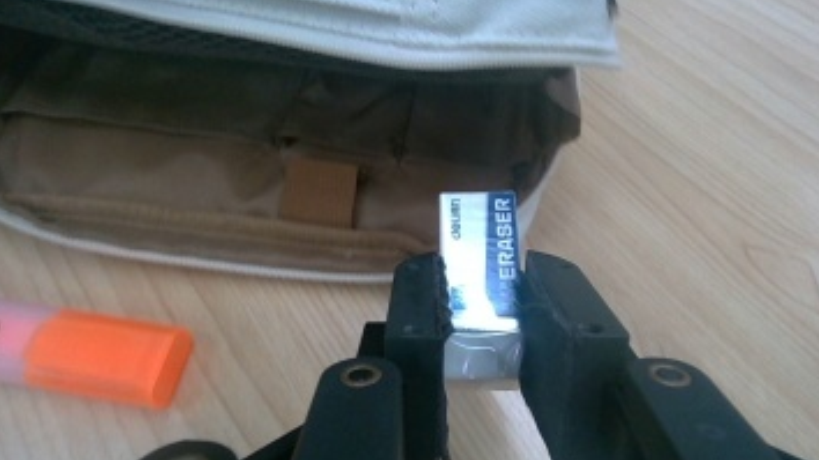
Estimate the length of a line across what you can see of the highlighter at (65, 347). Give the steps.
Physical span ≈ 2.3 cm
Edge pixels: (59, 389), (72, 310)
Span in the image = √((72 − 59)² + (389 − 310)²) = 80 px
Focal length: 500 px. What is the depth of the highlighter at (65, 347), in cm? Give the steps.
Distance from the camera = focal length × physical span / span in the image = 500 × 2.3 / 80 = 14.4 cm
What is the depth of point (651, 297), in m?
0.160
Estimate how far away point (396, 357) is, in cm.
7.3
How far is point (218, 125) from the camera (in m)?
0.184
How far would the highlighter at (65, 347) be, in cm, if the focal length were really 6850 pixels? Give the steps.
Distance from the camera = focal length × physical span / span in the image = 6850 × 2.3 / 80 = 196.9 cm
